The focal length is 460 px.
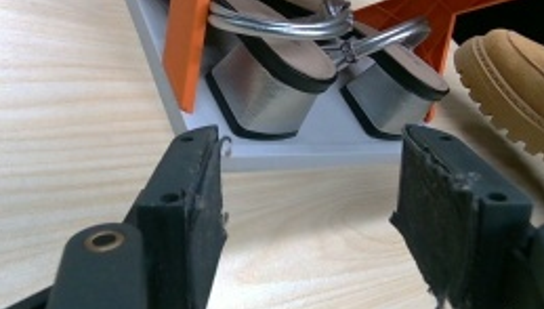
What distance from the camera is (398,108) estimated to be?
0.317 meters

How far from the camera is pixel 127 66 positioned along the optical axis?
260mm

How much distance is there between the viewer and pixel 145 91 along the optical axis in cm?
25.5

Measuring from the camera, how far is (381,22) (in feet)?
1.376

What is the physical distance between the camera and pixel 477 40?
0.477 meters

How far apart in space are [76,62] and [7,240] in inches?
4.30

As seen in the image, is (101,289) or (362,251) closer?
(101,289)

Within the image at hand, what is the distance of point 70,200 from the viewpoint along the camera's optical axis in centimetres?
19.0

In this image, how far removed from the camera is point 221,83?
0.864ft

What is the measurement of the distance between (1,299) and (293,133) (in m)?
0.173

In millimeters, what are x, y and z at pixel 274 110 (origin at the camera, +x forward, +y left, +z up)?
(251, -1, 24)

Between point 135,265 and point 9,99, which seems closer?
point 135,265

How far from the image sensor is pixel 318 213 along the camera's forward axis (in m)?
0.269

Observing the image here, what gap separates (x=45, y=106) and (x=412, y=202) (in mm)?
182

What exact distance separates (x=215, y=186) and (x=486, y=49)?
1.484 ft

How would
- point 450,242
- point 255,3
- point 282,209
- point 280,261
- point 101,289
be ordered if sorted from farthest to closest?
point 255,3 > point 282,209 > point 280,261 > point 450,242 > point 101,289

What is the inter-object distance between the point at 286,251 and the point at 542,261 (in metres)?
0.180

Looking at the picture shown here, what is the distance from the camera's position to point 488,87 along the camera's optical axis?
457 mm

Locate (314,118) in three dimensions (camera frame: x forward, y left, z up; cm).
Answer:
(30.9, -2.9, 2.5)

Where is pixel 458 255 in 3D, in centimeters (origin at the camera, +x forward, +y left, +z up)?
(7.7, -3.1, -1.7)

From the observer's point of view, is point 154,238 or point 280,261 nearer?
point 154,238

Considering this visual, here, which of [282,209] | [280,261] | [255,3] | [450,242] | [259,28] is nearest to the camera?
[450,242]
